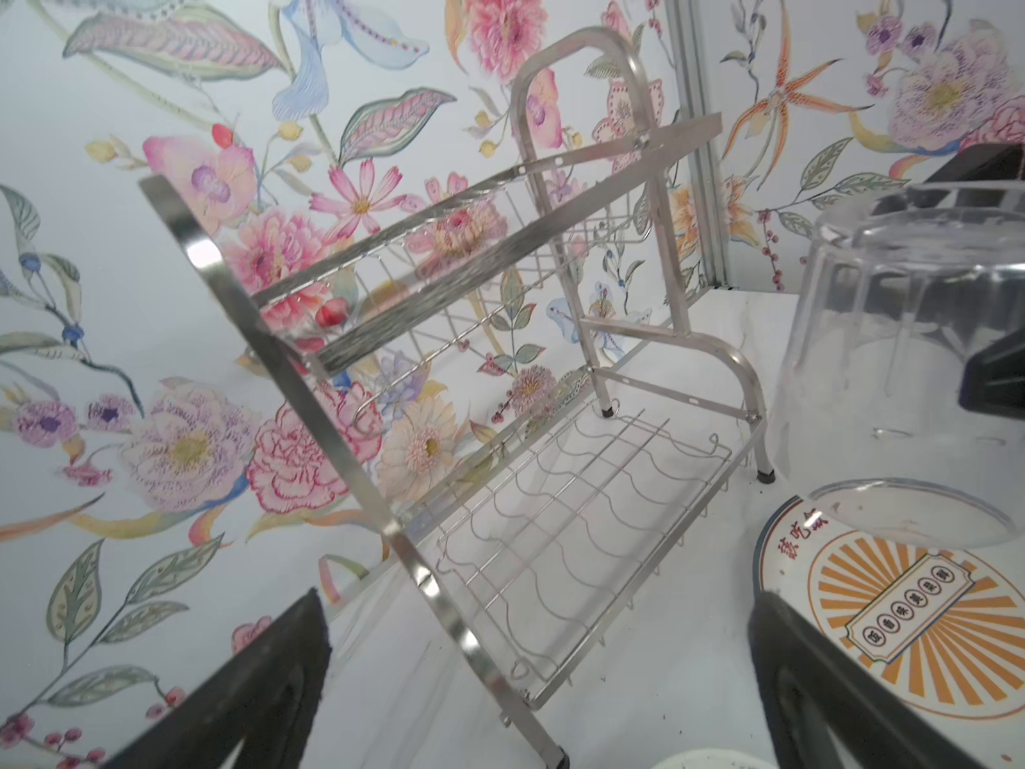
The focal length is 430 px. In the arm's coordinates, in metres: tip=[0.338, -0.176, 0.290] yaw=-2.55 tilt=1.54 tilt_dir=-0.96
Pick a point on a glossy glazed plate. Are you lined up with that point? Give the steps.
Glossy glazed plate: pixel (928, 619)
Going straight down, the gripper lands: below the image
Error right in the image ≈ 0.197 m
Error up in the image ≈ 0.124 m
Image right, in the arm's axes = (cos(yaw), sin(yaw)) = (cos(-2.55), sin(-2.55)) = (-0.830, -0.558)
Image up, in the arm's axes = (-sin(yaw), cos(yaw)) = (0.558, -0.830)
Move = error right × image right + error up × image up = 0.197 × (-0.830, -0.558) + 0.124 × (0.558, -0.830) = (-0.094, -0.213) m
Goal = tip + move = (0.338, -0.176) + (-0.094, -0.213) = (0.244, -0.389) m
Length of the move = √((-0.094)² + (-0.213)²) = 0.233 m
Lined up (within 0.02 m)? 0.233 ≥ 0.02, so no
